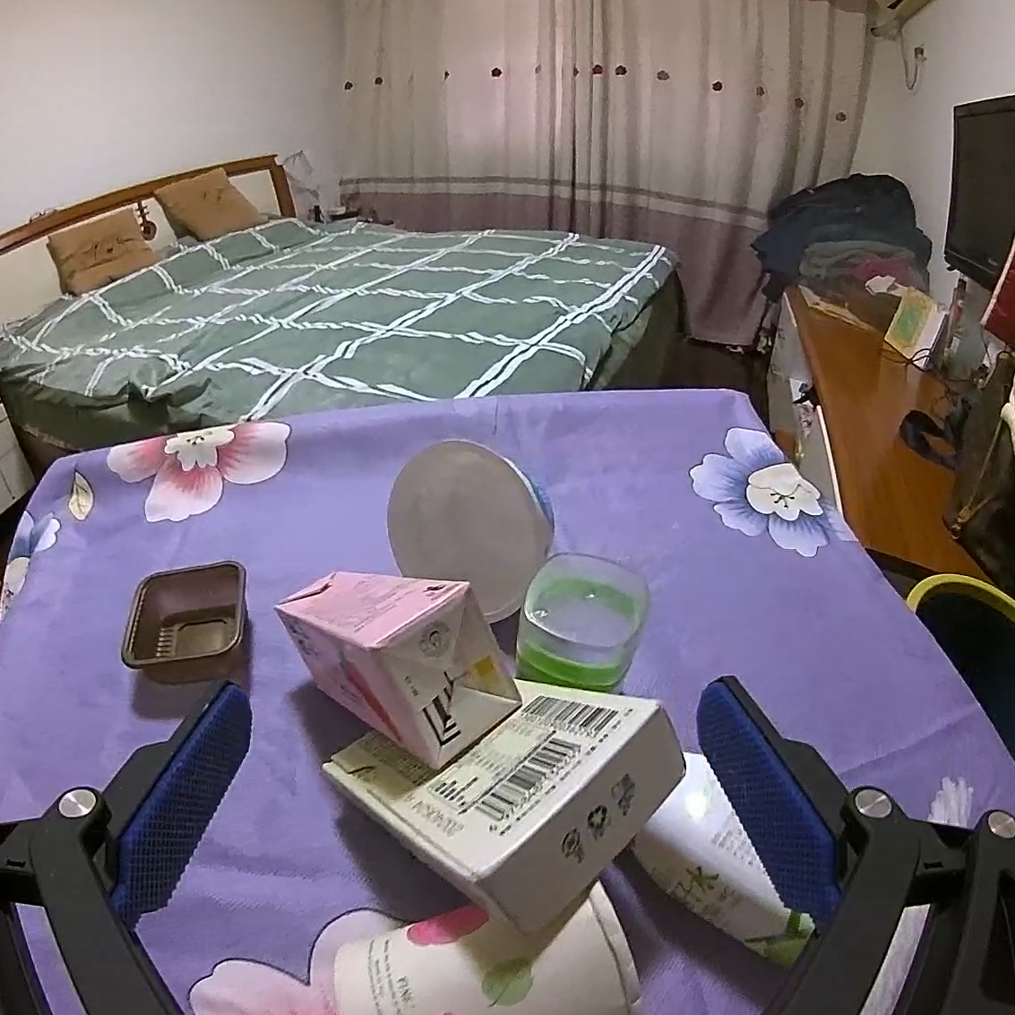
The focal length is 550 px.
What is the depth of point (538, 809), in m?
0.126
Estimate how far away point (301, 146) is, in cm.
252.7
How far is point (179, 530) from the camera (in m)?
0.359
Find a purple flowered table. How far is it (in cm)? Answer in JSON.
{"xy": [52, 717], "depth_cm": 23.5}
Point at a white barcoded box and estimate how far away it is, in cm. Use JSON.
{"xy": [527, 797], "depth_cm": 13.3}
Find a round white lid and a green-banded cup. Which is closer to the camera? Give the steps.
Round white lid: at (468, 529), depth ≈ 27.7 cm
Green-banded cup: at (585, 623), depth ≈ 20.8 cm
Comparison: 20.8 < 27.7
Closer: green-banded cup
